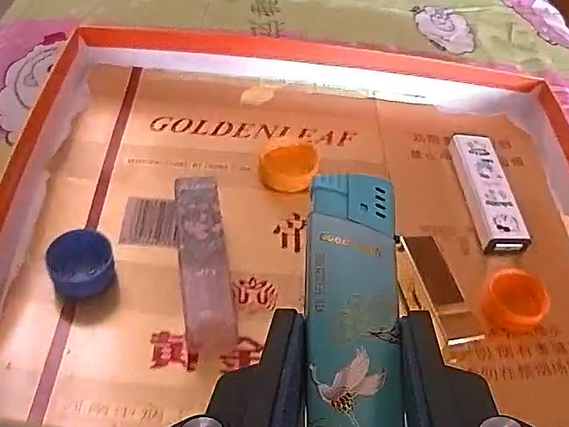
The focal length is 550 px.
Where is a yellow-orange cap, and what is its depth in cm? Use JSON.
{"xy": [289, 165], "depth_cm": 27.1}
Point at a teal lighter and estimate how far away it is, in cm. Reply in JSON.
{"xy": [351, 331], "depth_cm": 11.7}
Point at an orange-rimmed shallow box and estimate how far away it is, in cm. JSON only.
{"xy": [13, 199], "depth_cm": 21.2}
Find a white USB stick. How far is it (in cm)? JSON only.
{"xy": [488, 192], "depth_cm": 28.6}
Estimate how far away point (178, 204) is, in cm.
22.7
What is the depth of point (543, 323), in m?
0.24
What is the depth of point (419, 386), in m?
0.09
